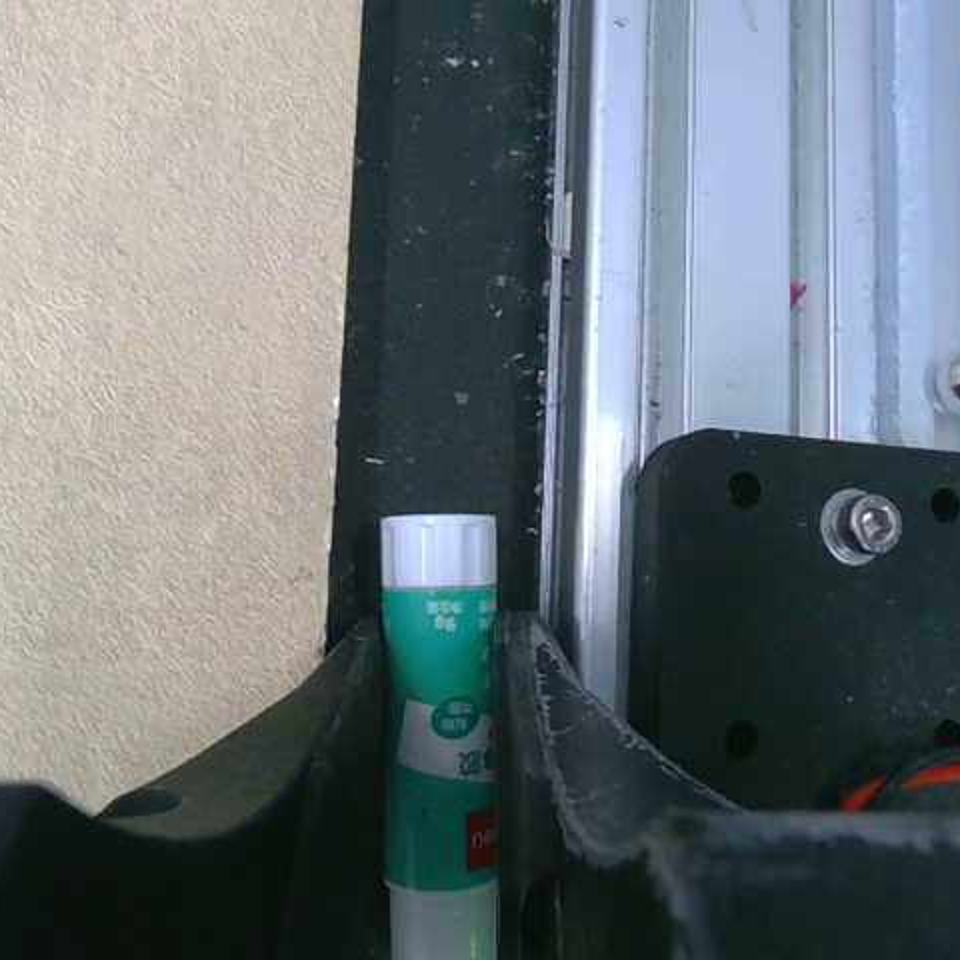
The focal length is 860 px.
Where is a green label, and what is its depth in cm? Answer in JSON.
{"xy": [441, 819], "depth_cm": 13.4}
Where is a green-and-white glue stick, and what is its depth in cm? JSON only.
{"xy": [435, 549], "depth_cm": 13.5}
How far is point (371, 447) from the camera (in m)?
0.140
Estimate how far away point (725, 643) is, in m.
0.134
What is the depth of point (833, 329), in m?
0.158
